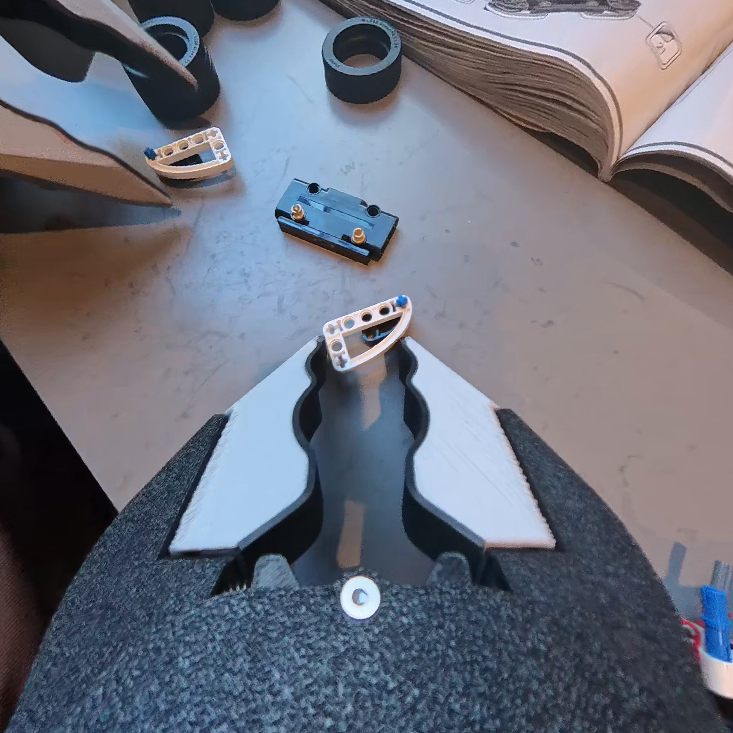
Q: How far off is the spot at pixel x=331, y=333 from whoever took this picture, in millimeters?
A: 154 millimeters
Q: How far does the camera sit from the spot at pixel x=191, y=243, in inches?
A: 6.9 inches
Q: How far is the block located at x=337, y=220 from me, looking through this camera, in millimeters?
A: 167 millimeters
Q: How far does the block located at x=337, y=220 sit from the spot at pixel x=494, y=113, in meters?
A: 0.108 meters
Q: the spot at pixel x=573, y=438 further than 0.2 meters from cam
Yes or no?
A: no
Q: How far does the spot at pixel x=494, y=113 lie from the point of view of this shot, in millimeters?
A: 190 millimeters
